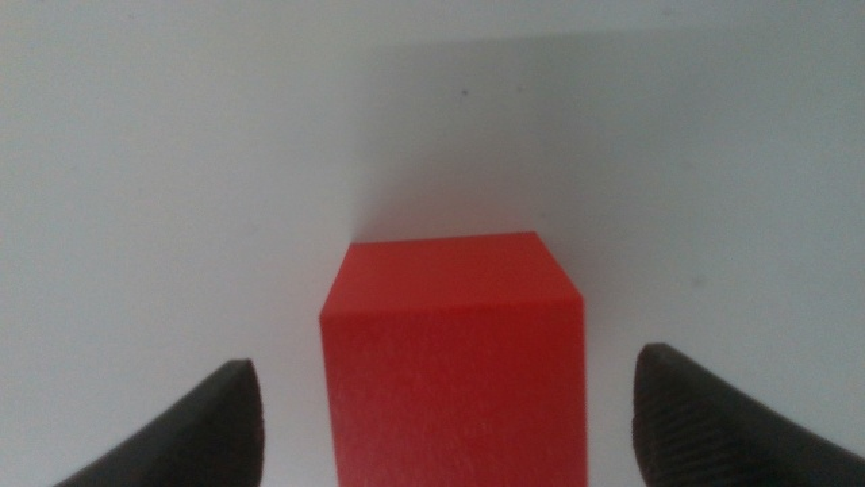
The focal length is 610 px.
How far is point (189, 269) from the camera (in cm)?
16.7
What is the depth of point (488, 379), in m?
0.111
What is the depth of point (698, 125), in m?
0.157
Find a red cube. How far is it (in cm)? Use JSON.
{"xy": [453, 353], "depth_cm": 11.0}
